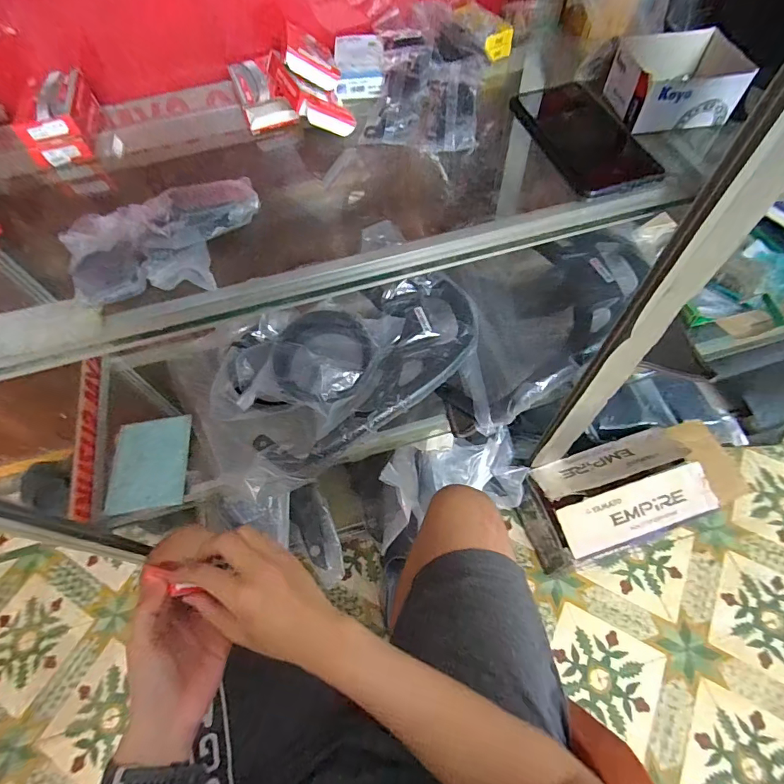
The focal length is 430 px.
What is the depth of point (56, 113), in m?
0.436
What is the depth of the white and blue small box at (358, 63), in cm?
48.8
